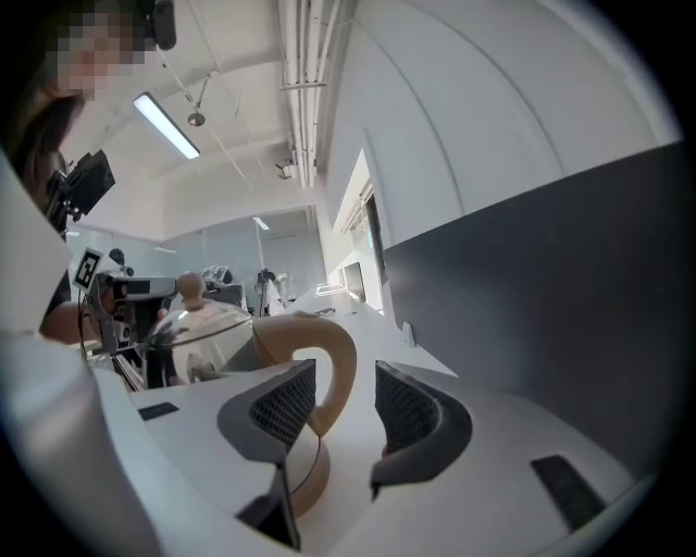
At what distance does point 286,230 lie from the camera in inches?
117.17

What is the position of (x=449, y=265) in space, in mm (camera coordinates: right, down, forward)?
(145, -19, 204)

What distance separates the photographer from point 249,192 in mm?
2767

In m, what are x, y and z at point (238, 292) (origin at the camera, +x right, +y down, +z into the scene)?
(-0.892, 0.103, 1.244)

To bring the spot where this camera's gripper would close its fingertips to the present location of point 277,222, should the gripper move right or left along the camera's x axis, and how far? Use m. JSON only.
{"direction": "left", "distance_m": 1.278}

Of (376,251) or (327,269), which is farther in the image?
(327,269)

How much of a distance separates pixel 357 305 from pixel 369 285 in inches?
51.84

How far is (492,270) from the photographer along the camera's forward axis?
138 millimetres

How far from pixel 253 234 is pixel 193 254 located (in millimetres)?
1488

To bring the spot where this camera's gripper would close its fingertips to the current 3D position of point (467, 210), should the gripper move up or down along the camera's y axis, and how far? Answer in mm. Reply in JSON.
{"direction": "up", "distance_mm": 253}

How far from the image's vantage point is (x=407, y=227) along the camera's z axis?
71.6cm

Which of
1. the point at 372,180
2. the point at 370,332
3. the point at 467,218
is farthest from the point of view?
the point at 372,180

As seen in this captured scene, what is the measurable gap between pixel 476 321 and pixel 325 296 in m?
1.46

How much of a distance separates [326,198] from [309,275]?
5.054ft

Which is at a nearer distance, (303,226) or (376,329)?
(376,329)

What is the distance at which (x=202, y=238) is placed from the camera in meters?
2.72

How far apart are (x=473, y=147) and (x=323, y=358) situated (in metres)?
0.70

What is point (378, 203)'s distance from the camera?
901 mm

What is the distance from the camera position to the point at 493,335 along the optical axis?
0.14 m

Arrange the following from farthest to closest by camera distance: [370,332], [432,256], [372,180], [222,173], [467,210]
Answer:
[222,173] > [372,180] > [370,332] > [467,210] > [432,256]

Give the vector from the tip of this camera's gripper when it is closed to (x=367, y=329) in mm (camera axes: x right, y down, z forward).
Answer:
(87, 124, 466)

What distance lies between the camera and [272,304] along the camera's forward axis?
2264 mm

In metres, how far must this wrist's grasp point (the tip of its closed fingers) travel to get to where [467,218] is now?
0.20

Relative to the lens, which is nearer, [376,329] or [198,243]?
[376,329]

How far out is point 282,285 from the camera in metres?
3.02

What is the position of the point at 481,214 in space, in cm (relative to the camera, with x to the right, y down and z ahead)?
(14.2, -6.7, 13.5)

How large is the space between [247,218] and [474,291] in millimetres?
3577
